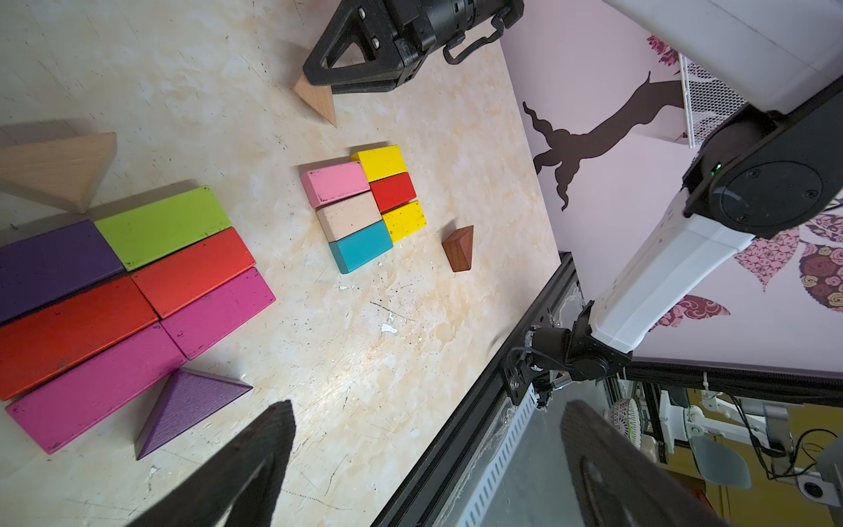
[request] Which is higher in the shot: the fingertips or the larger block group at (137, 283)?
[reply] The larger block group at (137, 283)
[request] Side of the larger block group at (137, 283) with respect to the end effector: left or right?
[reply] Left
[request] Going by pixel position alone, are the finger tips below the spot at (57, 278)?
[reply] Yes
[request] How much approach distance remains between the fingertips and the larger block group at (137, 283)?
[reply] 8.1 centimetres
